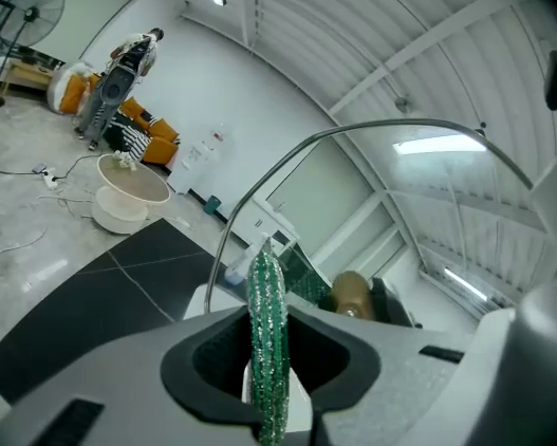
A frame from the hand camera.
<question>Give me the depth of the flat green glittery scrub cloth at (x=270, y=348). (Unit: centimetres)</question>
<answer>7 cm.</answer>
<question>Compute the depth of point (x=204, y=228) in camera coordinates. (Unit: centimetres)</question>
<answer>210 cm.</answer>
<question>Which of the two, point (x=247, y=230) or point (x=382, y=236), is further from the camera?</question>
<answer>Point (x=382, y=236).</answer>
